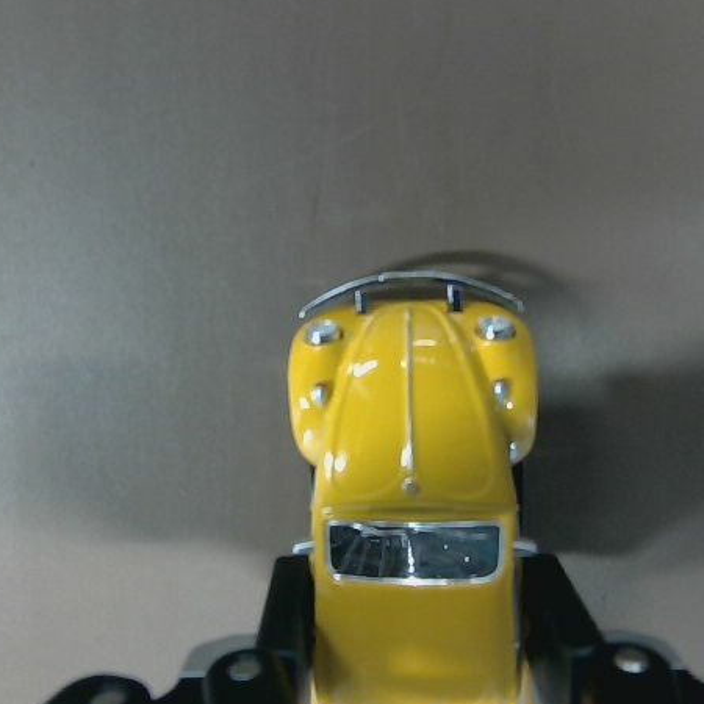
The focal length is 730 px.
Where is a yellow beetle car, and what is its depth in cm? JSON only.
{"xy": [413, 382], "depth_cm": 12.8}
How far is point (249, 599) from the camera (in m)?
0.174
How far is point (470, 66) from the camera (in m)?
0.146
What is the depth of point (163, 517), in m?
0.171
